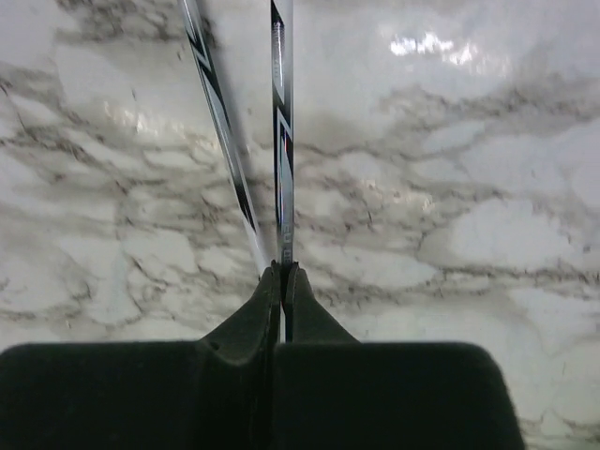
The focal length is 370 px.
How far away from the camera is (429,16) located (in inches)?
5.85

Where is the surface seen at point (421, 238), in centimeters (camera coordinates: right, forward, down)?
(6.5, 20.2, 0.6)

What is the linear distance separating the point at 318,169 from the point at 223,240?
0.069 metres

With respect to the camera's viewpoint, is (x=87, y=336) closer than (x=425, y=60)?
No

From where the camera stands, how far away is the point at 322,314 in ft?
0.310

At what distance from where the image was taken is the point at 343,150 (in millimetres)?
179

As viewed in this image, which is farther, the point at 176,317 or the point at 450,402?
the point at 176,317

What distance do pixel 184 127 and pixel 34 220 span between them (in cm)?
11.2

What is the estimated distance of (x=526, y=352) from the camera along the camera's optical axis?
24.2 cm

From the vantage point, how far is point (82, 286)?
0.233 meters

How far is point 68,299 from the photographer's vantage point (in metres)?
0.240

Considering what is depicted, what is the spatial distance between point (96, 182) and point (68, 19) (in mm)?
77

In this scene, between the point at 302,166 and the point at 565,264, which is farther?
the point at 565,264

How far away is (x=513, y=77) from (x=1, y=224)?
11.02 inches

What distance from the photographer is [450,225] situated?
0.197 m

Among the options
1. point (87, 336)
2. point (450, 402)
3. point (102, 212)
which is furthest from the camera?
point (87, 336)

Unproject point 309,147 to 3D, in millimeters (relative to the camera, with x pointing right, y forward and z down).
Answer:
(4, 179, -39)

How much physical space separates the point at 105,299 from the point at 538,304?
27.2 centimetres

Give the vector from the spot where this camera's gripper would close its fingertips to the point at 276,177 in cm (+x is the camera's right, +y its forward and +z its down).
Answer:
(-0.6, 2.5, -4.3)

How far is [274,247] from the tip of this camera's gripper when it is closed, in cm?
6.4

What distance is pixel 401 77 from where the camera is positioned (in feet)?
0.528

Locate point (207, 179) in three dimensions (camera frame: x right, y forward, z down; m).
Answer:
(-0.049, 0.191, -0.025)

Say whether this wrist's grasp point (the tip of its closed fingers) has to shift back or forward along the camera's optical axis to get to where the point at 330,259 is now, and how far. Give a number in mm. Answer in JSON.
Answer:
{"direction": "forward", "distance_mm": 63}

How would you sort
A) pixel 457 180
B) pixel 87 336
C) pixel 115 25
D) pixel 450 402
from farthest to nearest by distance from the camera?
pixel 87 336
pixel 457 180
pixel 115 25
pixel 450 402

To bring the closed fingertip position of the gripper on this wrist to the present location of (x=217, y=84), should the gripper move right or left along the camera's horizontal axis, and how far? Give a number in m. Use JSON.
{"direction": "left", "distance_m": 0.032}

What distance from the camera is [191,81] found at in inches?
6.55

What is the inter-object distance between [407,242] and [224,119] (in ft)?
0.380
